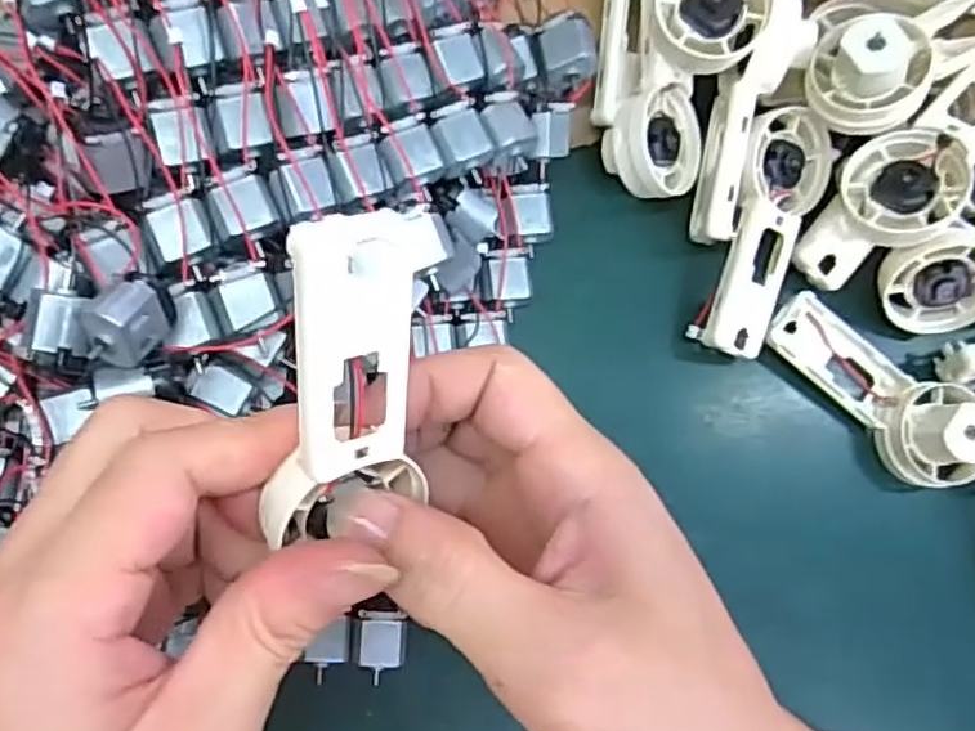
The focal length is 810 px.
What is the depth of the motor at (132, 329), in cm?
21.8
